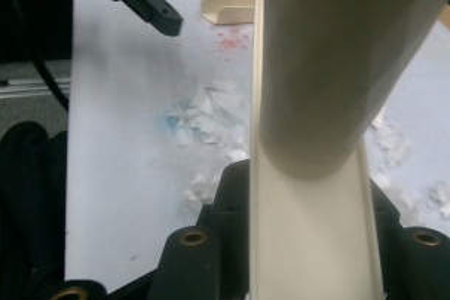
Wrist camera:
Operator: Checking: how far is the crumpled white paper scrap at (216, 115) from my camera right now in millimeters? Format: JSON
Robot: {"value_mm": 301}
